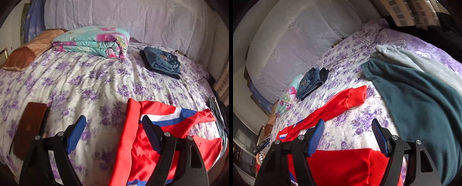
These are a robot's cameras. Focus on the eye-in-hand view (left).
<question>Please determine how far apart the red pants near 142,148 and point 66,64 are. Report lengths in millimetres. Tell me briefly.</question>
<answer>Just about 370 millimeters.</answer>
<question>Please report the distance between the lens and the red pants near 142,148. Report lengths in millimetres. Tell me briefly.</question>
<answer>Somewhere near 143 millimeters.</answer>
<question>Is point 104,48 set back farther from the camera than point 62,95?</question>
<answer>Yes</answer>
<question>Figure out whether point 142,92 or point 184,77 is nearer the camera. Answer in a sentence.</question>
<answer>Point 142,92 is closer to the camera.</answer>
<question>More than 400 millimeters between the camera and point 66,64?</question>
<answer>No</answer>
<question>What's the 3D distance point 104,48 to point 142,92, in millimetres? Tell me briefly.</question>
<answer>Around 278 millimeters.</answer>
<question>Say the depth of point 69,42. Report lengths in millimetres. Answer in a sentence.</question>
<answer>It's about 376 millimeters away.</answer>
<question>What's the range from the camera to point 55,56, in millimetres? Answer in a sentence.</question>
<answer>I'd estimate 335 millimeters.</answer>
